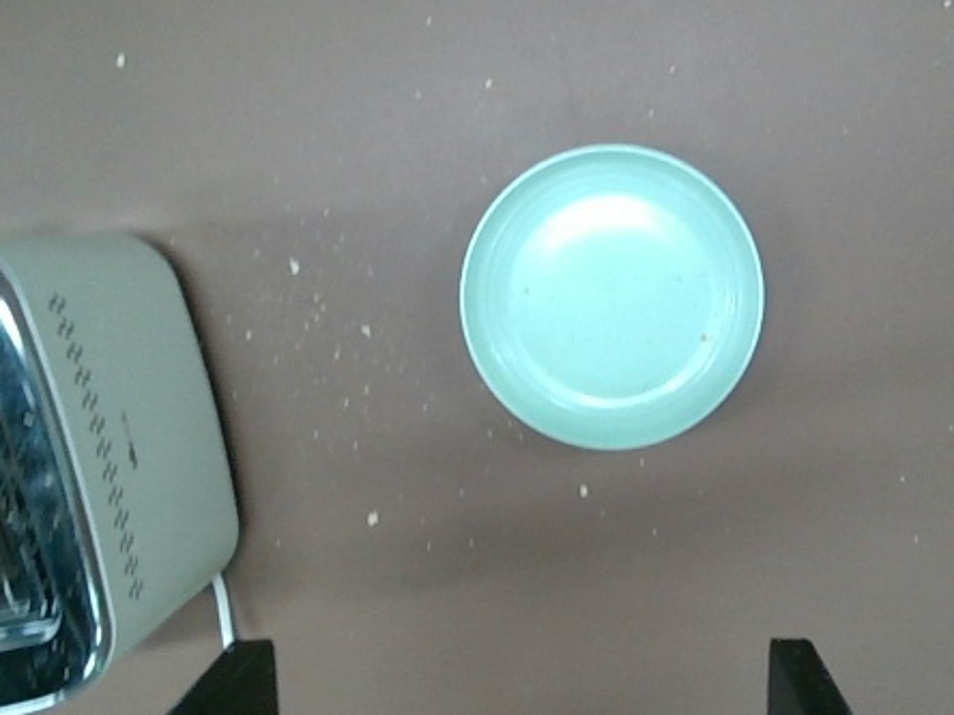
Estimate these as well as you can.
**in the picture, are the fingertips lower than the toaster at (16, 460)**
yes

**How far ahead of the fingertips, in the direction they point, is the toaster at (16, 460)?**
about 24 centimetres

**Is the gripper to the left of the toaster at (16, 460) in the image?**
no

